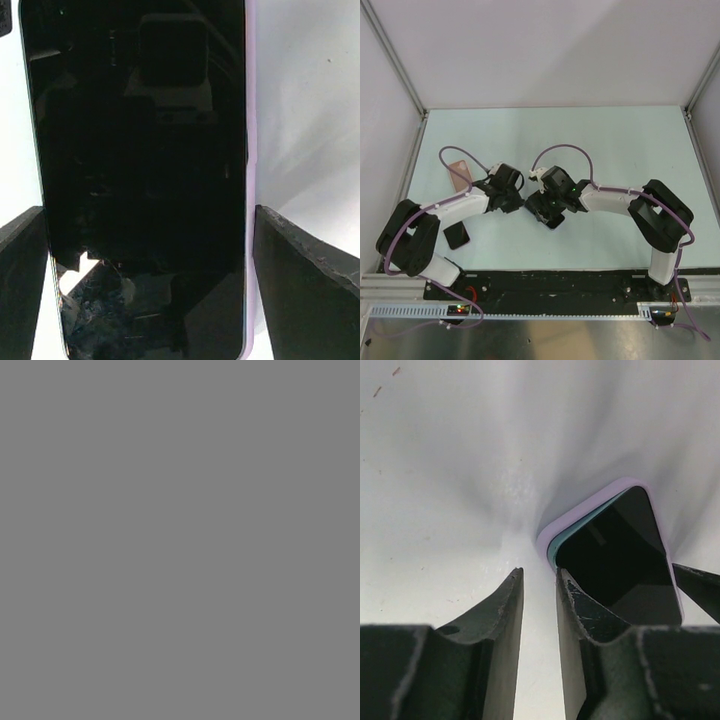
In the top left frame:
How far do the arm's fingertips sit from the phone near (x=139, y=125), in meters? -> 0.031 m
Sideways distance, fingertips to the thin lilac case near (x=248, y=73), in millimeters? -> 34 mm to the right
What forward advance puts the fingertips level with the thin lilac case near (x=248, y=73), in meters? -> 0.028 m
